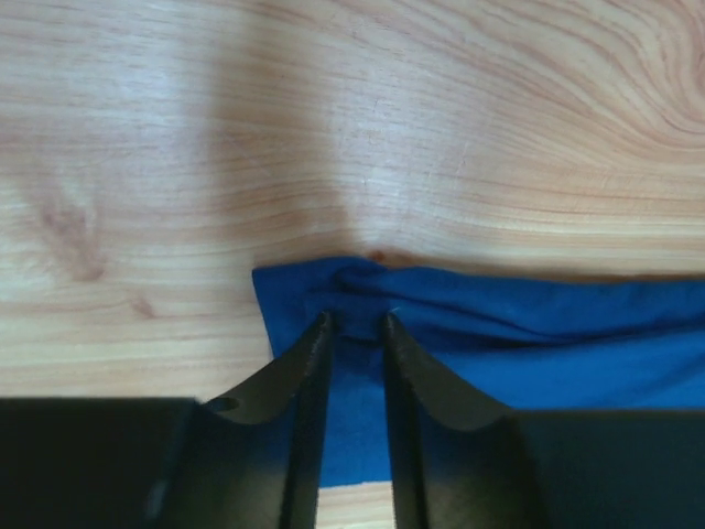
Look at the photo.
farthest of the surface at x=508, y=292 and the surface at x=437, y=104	surface at x=508, y=292
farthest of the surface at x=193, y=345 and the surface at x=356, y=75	surface at x=193, y=345
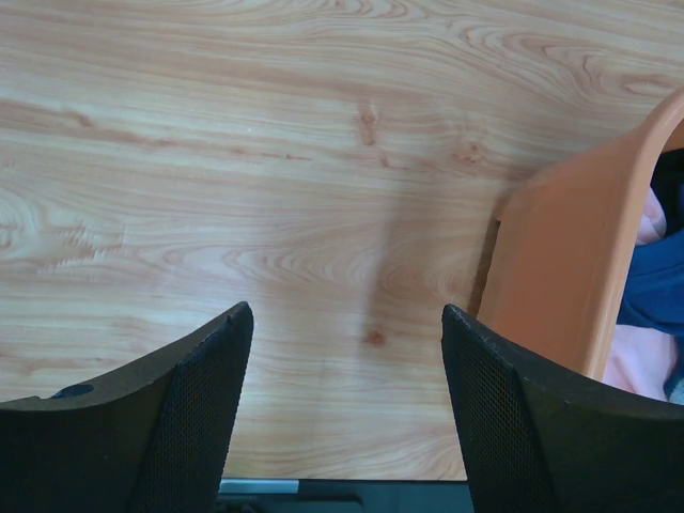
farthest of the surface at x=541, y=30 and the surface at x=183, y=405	surface at x=541, y=30
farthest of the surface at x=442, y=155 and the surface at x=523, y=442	surface at x=442, y=155
